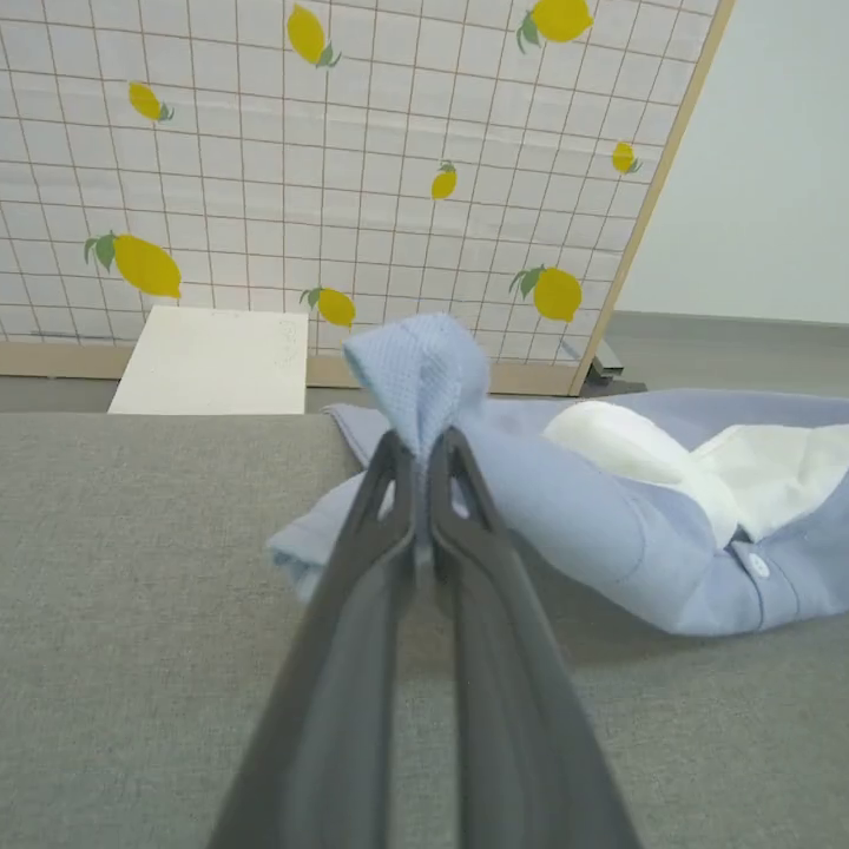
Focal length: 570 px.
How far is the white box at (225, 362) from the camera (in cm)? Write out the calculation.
True size ≈ 22.1 cm
Opposite edges: (130, 358), (306, 367)
Size in the image = sqrt((306 - 130)^2 + (367 - 358)^2) = 176 px
Depth = focal length * true size / size in the image = 570 * 22.1 / 176 = 71.6 cm
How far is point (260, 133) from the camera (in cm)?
67.9
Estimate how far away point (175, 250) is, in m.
0.76
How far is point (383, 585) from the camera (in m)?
0.07
